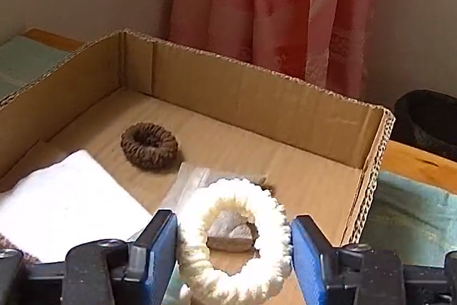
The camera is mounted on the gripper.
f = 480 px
Compute the depth of the cream knitted scrunchie at column 260, row 280 in camera coordinates. I'd estimate 5.0 inches.
To pick up the dark brown scrunchie at column 148, row 146, how wide is it across? roughly 1.7 inches
